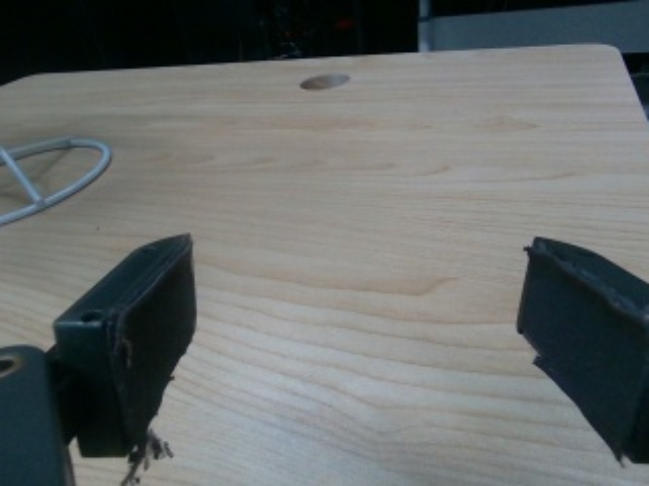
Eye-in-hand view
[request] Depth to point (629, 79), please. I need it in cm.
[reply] Roughly 33.2 cm.
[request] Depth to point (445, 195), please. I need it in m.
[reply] Roughly 0.240 m.
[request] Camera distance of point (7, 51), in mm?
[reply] Roughly 1250 mm.
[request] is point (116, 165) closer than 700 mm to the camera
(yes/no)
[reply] Yes.
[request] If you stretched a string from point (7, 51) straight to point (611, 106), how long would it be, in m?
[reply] Roughly 1.542 m.
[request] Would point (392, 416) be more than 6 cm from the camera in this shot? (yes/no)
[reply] Yes.
